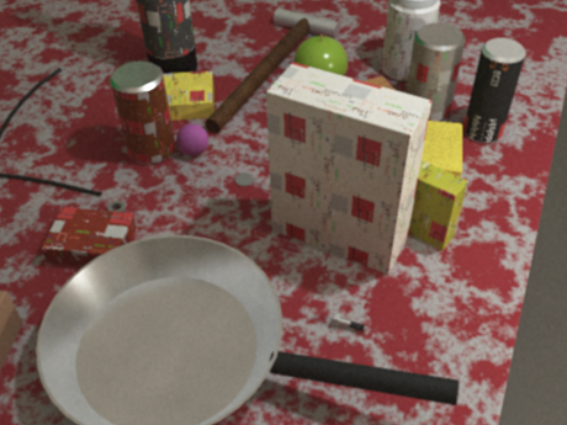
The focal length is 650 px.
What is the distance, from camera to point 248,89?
0.954 meters

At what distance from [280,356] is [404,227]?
21.6 centimetres

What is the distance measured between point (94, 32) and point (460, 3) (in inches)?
25.07

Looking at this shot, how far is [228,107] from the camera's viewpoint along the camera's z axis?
3.020 ft

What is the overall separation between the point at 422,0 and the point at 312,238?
38.0 centimetres

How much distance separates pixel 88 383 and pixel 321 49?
552mm

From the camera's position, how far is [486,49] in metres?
0.811

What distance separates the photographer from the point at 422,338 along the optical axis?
67.9cm

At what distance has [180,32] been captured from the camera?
95.9 centimetres

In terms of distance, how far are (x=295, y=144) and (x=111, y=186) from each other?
11.63 inches

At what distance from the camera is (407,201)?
2.265 ft

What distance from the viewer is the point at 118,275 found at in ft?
2.354

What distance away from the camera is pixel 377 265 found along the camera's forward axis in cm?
73.6

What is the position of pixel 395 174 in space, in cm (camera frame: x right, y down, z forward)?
(10.8, -3.7, 63.3)

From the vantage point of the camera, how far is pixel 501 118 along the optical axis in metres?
0.861

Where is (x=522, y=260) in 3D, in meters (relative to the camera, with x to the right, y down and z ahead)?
(0.273, 0.055, 0.749)

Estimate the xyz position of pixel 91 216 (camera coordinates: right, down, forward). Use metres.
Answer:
(-0.227, 0.004, 0.772)

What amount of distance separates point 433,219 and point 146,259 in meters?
0.325
